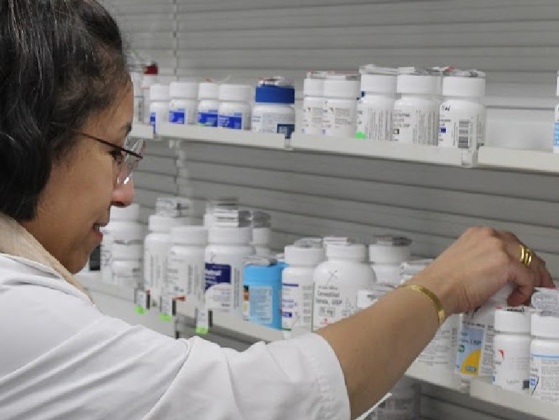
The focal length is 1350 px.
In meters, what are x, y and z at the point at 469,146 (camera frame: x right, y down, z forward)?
(0.32, -0.11, 2.26)

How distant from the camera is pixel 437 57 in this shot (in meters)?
2.93

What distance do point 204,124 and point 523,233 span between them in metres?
0.77

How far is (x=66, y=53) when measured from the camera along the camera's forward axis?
1.75 metres

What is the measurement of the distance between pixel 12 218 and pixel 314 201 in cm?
160

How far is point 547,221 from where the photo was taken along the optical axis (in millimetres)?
2705

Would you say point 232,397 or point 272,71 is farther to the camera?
point 272,71

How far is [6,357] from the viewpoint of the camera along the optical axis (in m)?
1.61

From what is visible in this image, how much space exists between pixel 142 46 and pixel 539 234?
5.28ft

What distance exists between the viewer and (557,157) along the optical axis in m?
2.08

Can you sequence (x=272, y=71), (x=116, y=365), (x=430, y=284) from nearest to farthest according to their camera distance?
(x=116, y=365) → (x=430, y=284) → (x=272, y=71)

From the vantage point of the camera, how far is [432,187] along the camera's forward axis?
9.77ft

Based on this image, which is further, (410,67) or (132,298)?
(132,298)

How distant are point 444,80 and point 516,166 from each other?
24 centimetres

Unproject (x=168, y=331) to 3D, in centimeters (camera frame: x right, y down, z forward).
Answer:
(-32, 35, 387)

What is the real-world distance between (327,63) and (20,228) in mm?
1568

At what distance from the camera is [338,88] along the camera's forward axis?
2.59 metres

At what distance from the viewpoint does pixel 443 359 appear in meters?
2.37

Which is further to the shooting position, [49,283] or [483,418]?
[483,418]

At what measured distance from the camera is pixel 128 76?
1.87m

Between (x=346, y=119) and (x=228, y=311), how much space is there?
0.58 m

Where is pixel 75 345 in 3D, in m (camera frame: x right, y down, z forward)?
(-0.24, 0.16, 1.61)

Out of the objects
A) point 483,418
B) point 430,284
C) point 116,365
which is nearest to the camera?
point 116,365
